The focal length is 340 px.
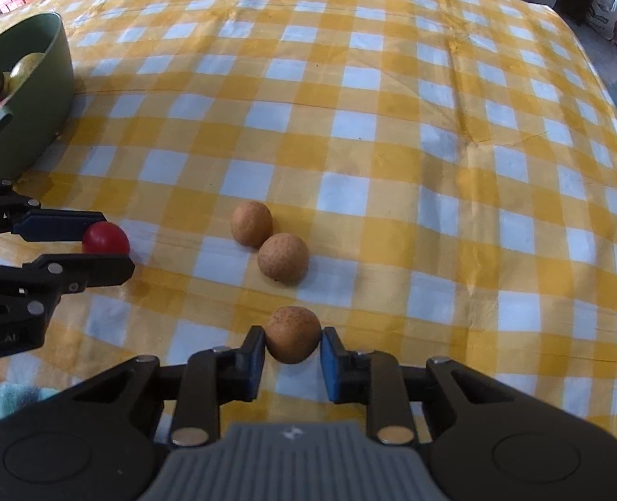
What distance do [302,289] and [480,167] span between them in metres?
0.15

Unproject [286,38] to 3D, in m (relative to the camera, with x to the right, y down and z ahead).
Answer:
(-0.019, -0.195, 0.279)

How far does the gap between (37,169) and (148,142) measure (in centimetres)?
11.4

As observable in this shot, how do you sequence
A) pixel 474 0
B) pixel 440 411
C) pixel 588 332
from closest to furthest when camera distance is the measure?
pixel 440 411, pixel 588 332, pixel 474 0

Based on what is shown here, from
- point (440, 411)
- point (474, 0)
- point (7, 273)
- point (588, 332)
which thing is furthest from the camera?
point (474, 0)

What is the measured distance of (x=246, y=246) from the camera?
206 millimetres

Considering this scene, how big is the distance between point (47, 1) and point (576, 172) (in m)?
0.81

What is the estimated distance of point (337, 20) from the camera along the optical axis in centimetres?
29.1

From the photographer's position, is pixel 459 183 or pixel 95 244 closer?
pixel 95 244

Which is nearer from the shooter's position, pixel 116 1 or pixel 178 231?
pixel 178 231

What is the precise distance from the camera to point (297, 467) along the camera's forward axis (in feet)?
0.15

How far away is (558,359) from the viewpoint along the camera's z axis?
0.17m

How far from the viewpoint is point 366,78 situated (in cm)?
25.7

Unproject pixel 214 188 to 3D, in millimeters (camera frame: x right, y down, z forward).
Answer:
(-61, -41, 220)

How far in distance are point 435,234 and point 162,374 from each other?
0.570 feet

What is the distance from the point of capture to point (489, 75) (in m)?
0.27

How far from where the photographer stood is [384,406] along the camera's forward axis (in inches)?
2.73

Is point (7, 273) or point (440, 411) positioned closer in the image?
point (440, 411)

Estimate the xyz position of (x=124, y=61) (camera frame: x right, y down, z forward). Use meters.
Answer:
(-0.180, -0.188, 0.275)

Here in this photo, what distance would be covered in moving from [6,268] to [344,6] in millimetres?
369

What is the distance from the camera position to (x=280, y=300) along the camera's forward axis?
194 mm

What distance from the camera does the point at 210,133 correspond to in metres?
0.24

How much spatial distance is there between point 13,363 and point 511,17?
62.3cm
